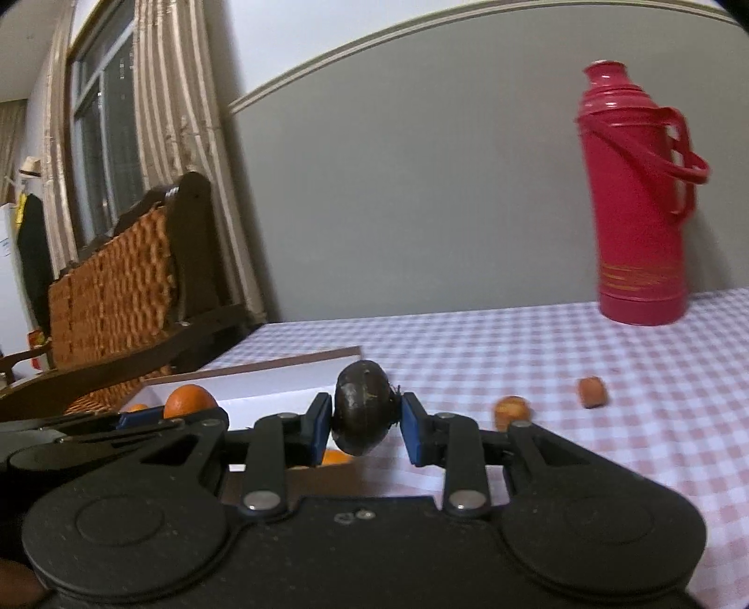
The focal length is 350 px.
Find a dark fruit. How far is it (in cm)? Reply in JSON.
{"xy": [368, 406], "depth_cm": 12.7}
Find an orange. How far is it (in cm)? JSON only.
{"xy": [186, 400], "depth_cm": 19.3}
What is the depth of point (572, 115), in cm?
41.4
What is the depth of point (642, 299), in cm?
34.3
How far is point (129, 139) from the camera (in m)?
1.187
